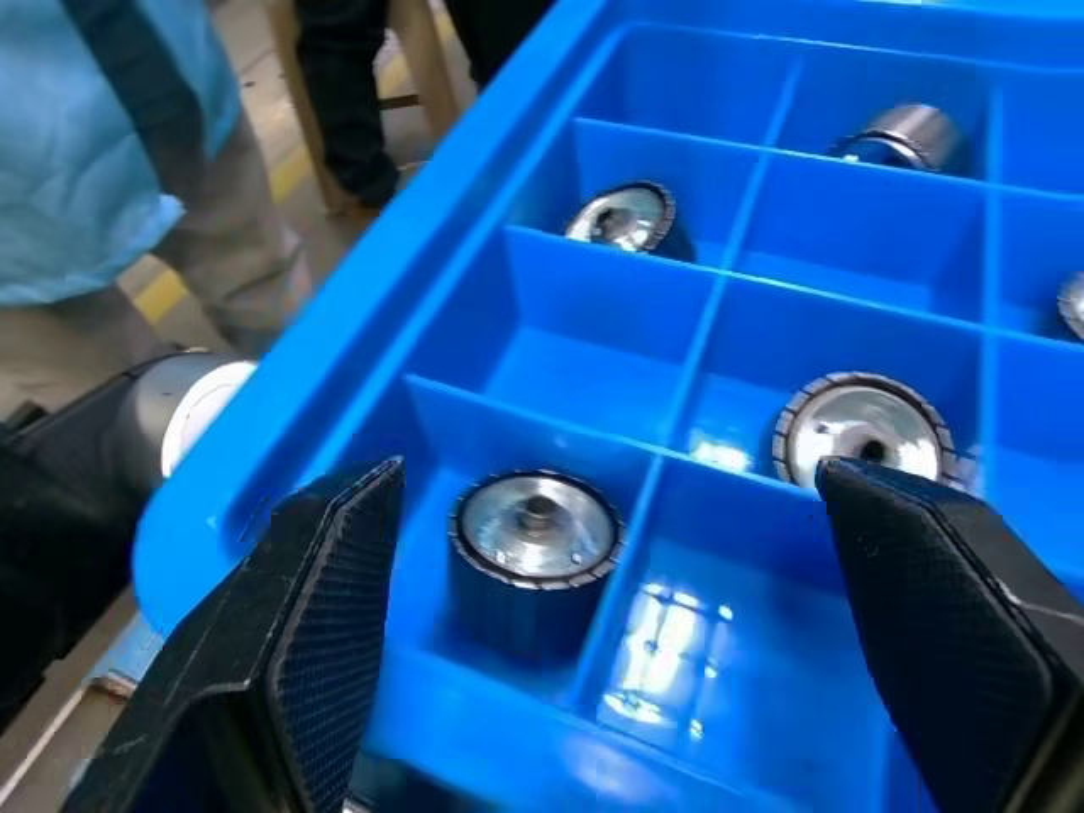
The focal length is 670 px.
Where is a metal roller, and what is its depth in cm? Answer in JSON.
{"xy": [864, 415], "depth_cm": 13.7}
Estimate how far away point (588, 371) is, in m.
0.18
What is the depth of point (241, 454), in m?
0.11
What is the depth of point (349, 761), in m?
0.07
